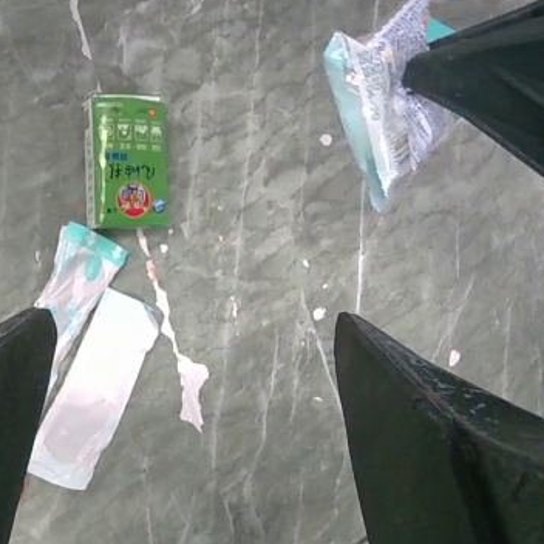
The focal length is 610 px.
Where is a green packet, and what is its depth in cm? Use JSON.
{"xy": [127, 124], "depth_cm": 26.0}
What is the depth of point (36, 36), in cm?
26.4
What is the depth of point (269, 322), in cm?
31.6
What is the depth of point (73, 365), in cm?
26.5
